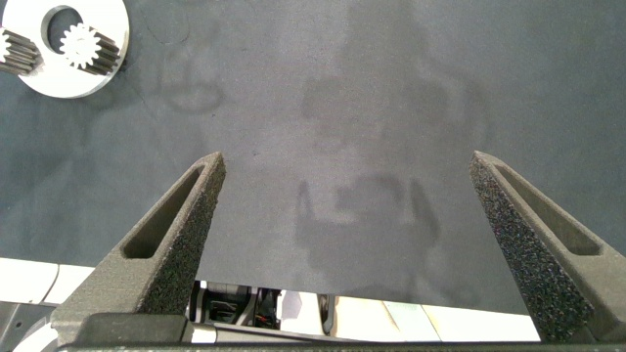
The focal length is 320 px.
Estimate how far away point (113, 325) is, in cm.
6.0
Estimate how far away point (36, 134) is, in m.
0.338
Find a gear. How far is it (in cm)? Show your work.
Pixel: (90, 50)
Endpoints: (80, 69), (98, 33)
Span in the image = sqrt((98 - 80)^2 + (69 - 33)^2) = 40 px
Physical span ≈ 3.8 cm
Distance = focal length * physical span / span in the image = 320 * 3.8 / 40 = 30.4 cm
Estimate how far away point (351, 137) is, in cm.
30.0
